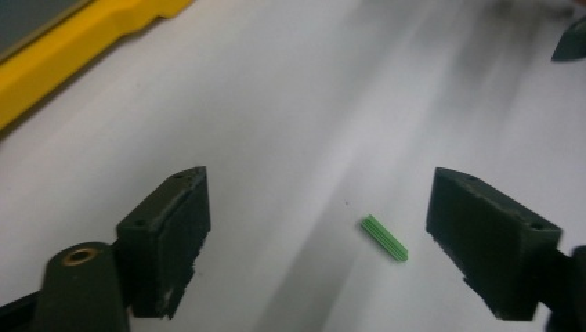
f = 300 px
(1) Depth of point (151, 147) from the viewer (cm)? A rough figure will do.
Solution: 15 cm
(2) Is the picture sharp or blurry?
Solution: Blurry
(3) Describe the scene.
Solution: A dark two-fingered gripper is open above a pale surface, with a small ridged green piece lying between its fingers. A yellow-edged object with a dark grey area is in the top left corner, and part of a dark object shows at the top right. Soft shadows fall across the surface.
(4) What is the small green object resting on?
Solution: The small green object is resting on a pale grey or white surface.
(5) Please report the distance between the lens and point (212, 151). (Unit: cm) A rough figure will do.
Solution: 15 cm
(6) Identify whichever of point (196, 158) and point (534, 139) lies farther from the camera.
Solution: Point (534, 139)
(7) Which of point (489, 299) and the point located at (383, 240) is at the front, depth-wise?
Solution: Point (489, 299)
